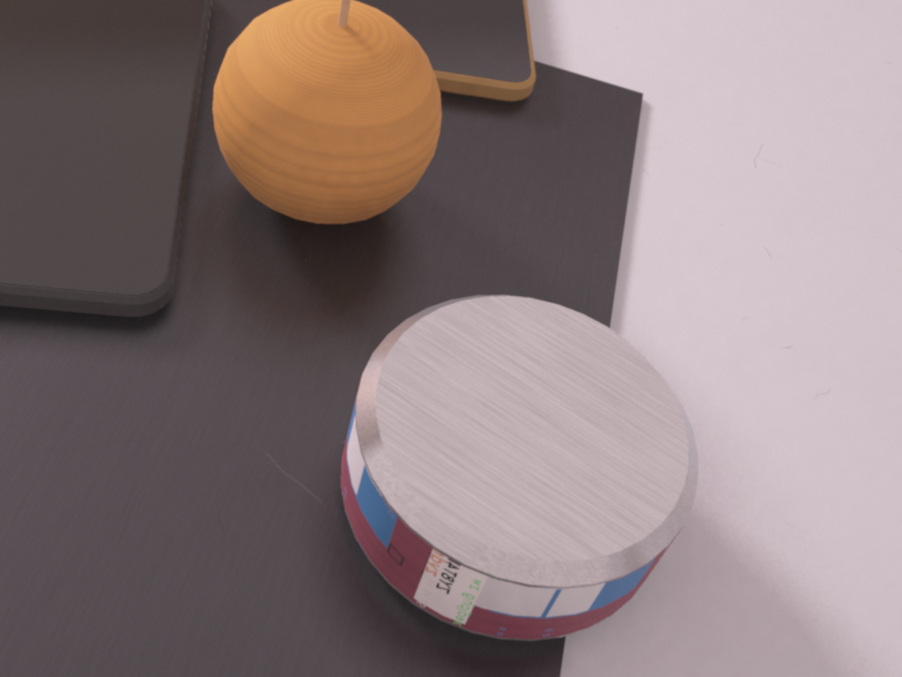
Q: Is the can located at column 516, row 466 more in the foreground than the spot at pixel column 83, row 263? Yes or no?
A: yes
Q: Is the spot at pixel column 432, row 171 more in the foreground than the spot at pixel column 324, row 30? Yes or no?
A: no
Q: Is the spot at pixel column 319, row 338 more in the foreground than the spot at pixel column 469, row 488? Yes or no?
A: no
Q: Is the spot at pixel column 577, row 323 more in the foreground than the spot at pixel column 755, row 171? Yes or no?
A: yes
